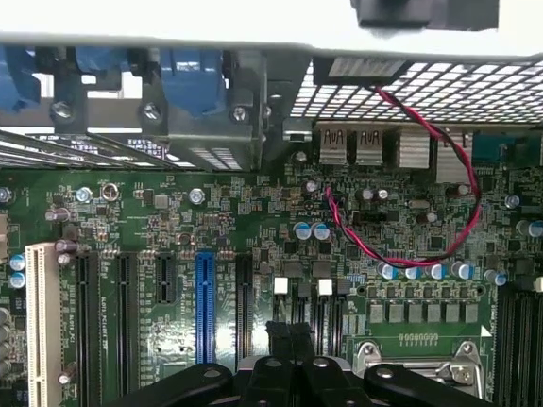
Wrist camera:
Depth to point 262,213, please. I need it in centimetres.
about 19.8 cm

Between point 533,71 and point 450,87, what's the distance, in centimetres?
about 2.1 cm

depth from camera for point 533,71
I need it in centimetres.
about 9.8 cm

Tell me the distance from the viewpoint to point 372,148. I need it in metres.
about 0.183 m

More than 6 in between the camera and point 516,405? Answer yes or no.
yes

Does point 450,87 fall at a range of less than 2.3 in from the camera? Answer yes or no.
no

